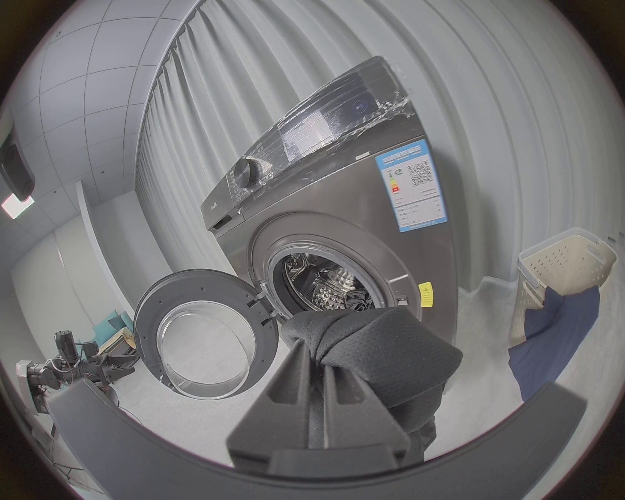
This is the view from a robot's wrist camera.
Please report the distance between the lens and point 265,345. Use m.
0.490 meters.
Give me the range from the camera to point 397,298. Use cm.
28.8 centimeters.
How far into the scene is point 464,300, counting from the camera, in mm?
638 millimeters.
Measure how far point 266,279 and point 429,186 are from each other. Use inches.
16.9 inches.
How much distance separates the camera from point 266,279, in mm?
464 millimeters.
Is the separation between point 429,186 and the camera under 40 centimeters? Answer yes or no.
Yes.
